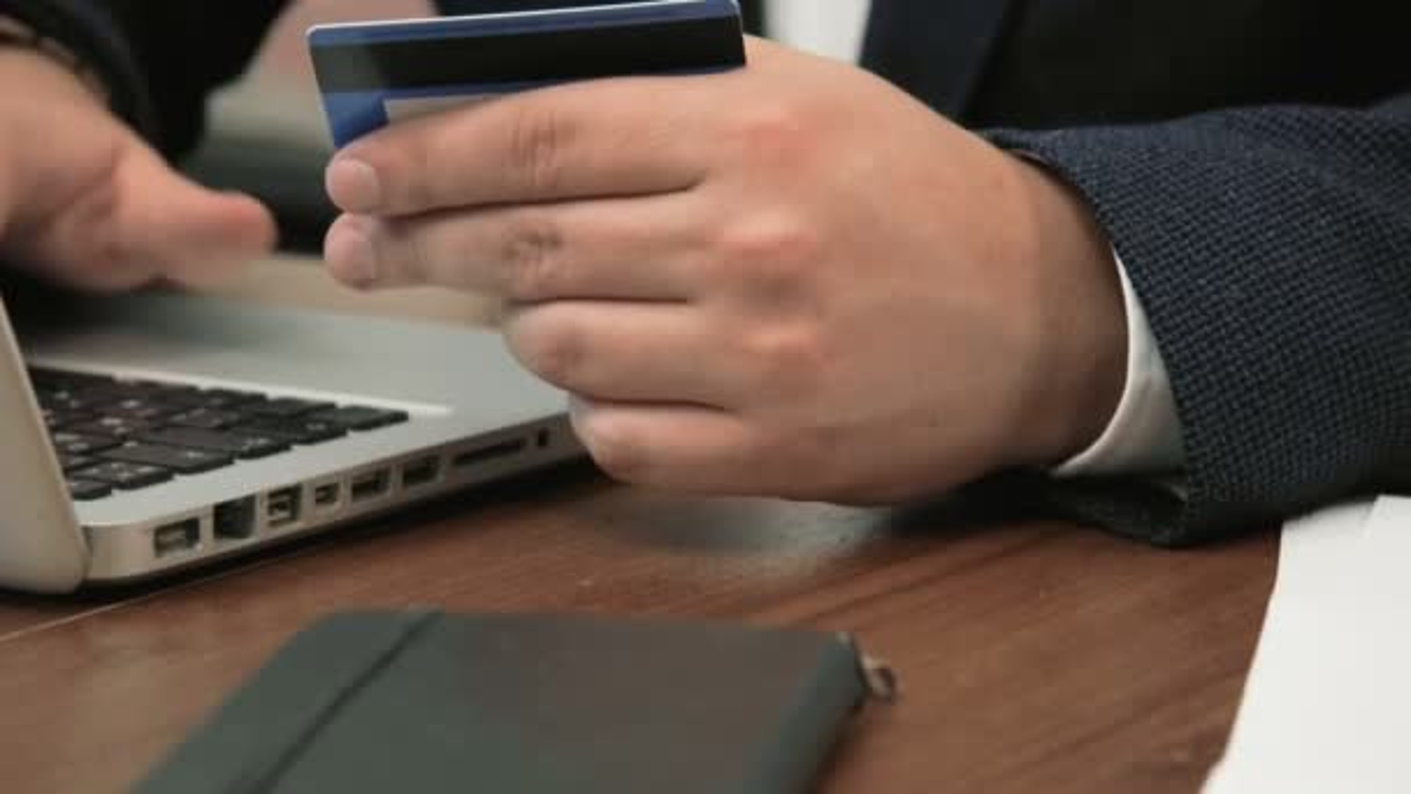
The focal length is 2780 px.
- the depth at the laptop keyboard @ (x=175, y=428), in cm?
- 65.1 cm.
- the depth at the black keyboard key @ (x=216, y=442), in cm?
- 63.4 cm.
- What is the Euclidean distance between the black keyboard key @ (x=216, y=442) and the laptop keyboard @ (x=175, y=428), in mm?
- 21 mm.
